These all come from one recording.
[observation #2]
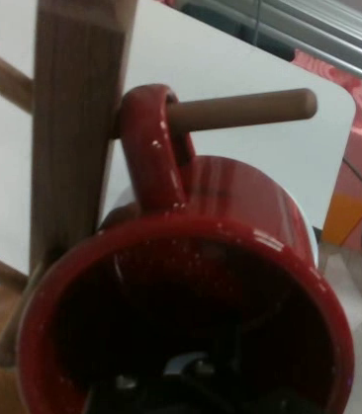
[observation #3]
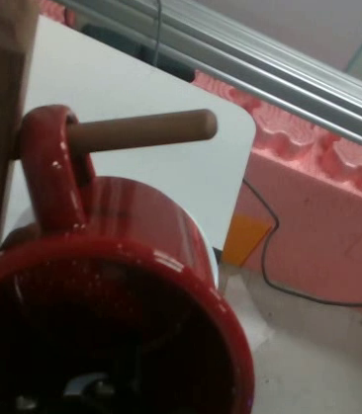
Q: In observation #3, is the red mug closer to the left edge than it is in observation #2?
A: Yes.
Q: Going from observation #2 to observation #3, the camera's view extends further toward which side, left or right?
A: Right.
